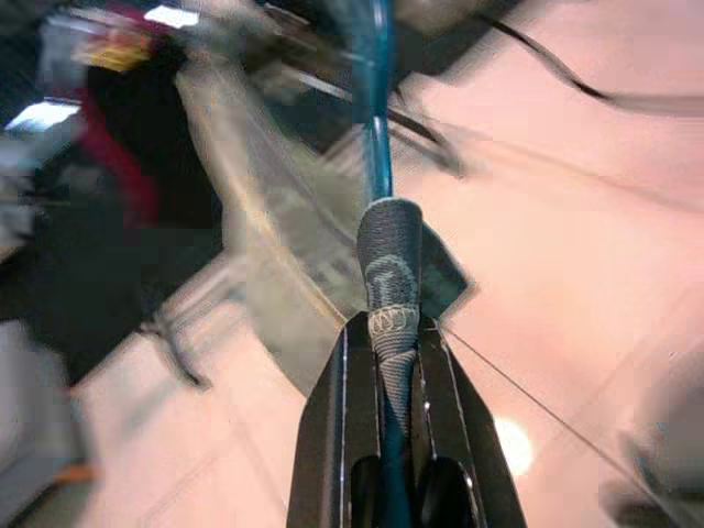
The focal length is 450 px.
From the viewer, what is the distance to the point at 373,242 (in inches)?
3.91

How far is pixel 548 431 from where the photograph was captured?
2.737 feet

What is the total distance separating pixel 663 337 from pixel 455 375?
0.957 metres

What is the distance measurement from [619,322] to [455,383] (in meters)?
0.954

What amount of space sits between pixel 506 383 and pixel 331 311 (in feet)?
2.847

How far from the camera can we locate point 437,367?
0.081 metres

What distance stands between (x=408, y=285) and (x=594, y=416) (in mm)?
891

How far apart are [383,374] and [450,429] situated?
16 mm

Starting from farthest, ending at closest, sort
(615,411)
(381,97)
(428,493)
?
1. (615,411)
2. (381,97)
3. (428,493)

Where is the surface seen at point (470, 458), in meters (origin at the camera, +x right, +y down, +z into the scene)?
(0.017, 0.029, 0.066)

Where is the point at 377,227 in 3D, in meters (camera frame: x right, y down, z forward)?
(0.005, -0.008, 0.101)

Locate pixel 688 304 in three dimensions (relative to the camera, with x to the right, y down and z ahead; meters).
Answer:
(0.641, 0.079, 0.851)

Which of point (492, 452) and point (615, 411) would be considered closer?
point (492, 452)

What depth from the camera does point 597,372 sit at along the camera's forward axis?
2.803 feet

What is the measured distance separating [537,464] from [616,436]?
0.148m

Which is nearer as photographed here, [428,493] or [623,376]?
[428,493]

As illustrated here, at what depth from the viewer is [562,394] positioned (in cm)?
85.7

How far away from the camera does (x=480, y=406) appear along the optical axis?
7.7 centimetres

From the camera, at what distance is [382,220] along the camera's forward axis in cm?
10.2

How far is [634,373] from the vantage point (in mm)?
832

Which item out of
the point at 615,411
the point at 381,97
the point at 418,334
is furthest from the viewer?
the point at 615,411

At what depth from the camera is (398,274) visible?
0.094m
